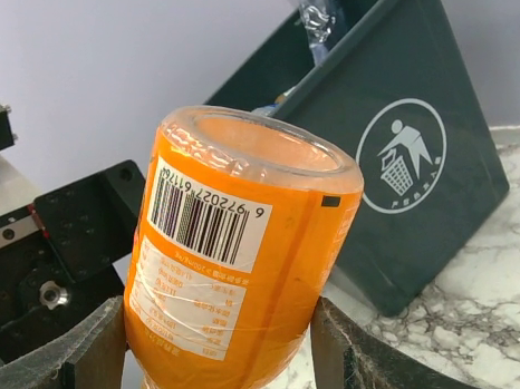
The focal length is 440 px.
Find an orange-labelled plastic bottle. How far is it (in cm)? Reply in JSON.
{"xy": [252, 198], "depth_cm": 10.6}
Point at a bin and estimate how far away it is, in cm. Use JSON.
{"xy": [391, 97], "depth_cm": 46.2}
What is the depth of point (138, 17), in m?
0.704
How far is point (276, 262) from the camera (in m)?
0.114
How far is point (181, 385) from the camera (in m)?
0.134
